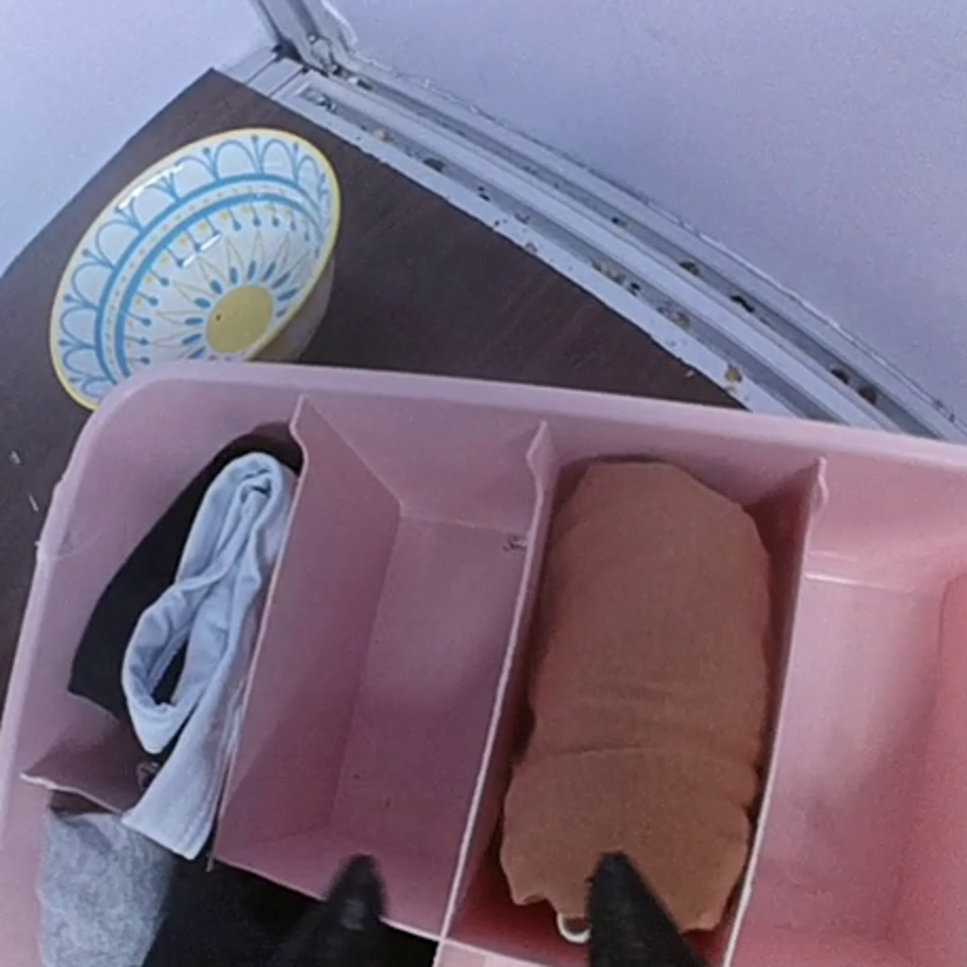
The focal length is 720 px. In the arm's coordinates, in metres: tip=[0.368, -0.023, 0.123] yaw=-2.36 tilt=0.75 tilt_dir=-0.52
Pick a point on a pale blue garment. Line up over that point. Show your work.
Pale blue garment: at (202, 614)
Spot straight below the gripper: (532, 848)
Offset right in the picture ≈ -0.080 m
Offset up in the picture ≈ 0.050 m
Picture right, in the arm's axes = (cos(yaw), sin(yaw)) = (cos(-2.36), sin(-2.36)) = (-0.710, -0.704)
Picture up, in the arm's axes = (-sin(yaw), cos(yaw)) = (0.704, -0.710)
Move = offset right · picture right + offset up · picture up = -0.080 · (-0.710, -0.704) + 0.050 · (0.704, -0.710) = (0.092, 0.021) m
Goal = tip + move = (0.368, -0.023) + (0.092, 0.021) = (0.460, -0.002) m
Length of the move = √(0.092² + 0.021²) = 0.094 m
Already lined up (within 0.02 m)? 0.094 ≥ 0.02, so no
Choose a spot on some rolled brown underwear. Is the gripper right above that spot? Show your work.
Rolled brown underwear: at (635, 688)
Spot straight below the gripper: (532, 848)
Offset right in the picture ≈ 0.020 m
Offset up in the picture ≈ 0.030 m
Picture right, in the arm's axes = (cos(yaw), sin(yaw)) = (cos(-2.36), sin(-2.36)) = (-0.710, -0.704)
Picture up, in the arm's axes = (-sin(yaw), cos(yaw)) = (0.704, -0.710)
Move = offset right · picture right + offset up · picture up = 0.020 · (-0.710, -0.704) + 0.030 · (0.704, -0.710) = (0.007, -0.035) m
Goal = tip + move = (0.368, -0.023) + (0.007, -0.035) = (0.375, -0.058) m
Length of the move = √(0.007² + (-0.035)²) = 0.036 m
Lined up (within 0.02 m)? 0.036 ≥ 0.02, so no
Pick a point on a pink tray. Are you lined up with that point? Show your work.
Pink tray: at (426, 434)
Spot straight below the gripper: (532, 848)
Offset right in the picture ≈ -0.026 m
Offset up in the picture ≈ 0.093 m
Picture right, in the arm's axes = (cos(yaw), sin(yaw)) = (cos(-2.36), sin(-2.36)) = (-0.710, -0.704)
Picture up, in the arm's axes = (-sin(yaw), cos(yaw)) = (0.704, -0.710)
Move = offset right · picture right + offset up · picture up = -0.026 · (-0.710, -0.704) + 0.093 · (0.704, -0.710) = (0.084, -0.048) m
Goal = tip + move = (0.368, -0.023) + (0.084, -0.048) = (0.452, -0.071) m
Length of the move = √(0.084² + (-0.048)²) = 0.097 m
Lined up (within 0.02 m)? 0.097 ≥ 0.02, so no
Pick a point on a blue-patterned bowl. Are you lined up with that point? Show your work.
Blue-patterned bowl: at (202, 267)
Spot straight below the gripper: (532, 848)
Offset right in the picture ≈ -0.142 m
Offset up in the picture ≈ 0.206 m
Picture right, in the arm's axes = (cos(yaw), sin(yaw)) = (cos(-2.36), sin(-2.36)) = (-0.710, -0.704)
Picture up, in the arm's axes = (-sin(yaw), cos(yaw)) = (0.704, -0.710)
Move = offset right · picture right + offset up · picture up = -0.142 · (-0.710, -0.704) + 0.206 · (0.704, -0.710) = (0.246, -0.046) m
Goal = tip + move = (0.368, -0.023) + (0.246, -0.046) = (0.614, -0.069) m
Length of the move = √(0.246² + (-0.046)²) = 0.250 m
Lined up (within 0.02 m)? 0.250 ≥ 0.02, so no
